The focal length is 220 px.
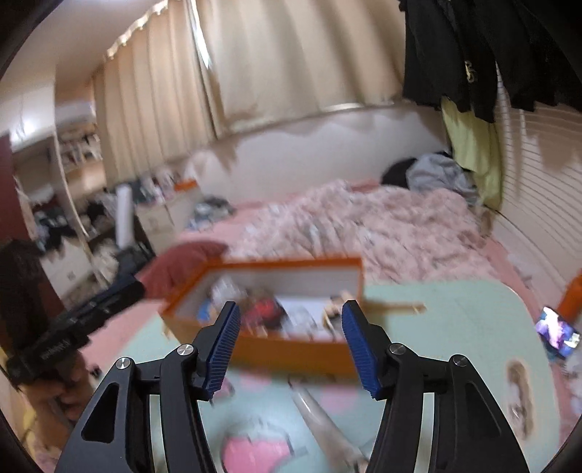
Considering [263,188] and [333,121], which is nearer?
[333,121]

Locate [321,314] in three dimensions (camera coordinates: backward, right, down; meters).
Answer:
(-0.275, 0.039, 0.087)

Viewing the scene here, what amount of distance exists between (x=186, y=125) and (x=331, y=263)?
1.668m

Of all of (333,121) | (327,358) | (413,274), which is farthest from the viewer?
(333,121)

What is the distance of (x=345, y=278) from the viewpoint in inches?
10.69

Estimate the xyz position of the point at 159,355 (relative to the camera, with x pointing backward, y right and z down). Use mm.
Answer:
(-260, -195, 162)

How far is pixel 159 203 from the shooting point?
4.570 feet

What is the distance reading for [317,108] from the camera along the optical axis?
46.39 inches

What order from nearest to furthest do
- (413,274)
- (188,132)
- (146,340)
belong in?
(146,340), (413,274), (188,132)

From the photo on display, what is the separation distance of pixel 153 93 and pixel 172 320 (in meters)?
1.969

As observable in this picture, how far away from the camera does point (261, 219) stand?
1108 millimetres

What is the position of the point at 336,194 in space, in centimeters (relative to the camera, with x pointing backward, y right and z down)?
(-107.8, 22.8, -25.8)

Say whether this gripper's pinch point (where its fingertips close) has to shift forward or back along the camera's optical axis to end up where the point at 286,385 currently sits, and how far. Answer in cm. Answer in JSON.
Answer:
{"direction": "forward", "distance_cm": 6.9}

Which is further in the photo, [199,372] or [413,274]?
[413,274]

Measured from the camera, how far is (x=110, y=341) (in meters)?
0.618

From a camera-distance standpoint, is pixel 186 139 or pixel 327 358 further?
pixel 186 139

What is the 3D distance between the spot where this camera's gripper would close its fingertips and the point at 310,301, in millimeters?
179

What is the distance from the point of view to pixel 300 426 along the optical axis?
15.4 centimetres

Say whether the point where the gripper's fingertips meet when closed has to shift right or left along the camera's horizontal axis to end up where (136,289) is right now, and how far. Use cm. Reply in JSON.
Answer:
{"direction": "left", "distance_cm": 12.7}

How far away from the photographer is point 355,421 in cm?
14.6

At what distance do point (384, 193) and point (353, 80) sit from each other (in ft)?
2.347

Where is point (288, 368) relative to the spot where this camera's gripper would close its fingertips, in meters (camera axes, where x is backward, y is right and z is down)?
(-0.073, -0.003, 0.087)

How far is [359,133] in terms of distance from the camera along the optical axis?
1.228m

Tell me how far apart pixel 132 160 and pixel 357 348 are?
7.567ft

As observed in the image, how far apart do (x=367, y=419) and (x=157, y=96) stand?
2.119 meters

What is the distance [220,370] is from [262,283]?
0.243 metres

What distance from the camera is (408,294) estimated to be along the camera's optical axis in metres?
0.270
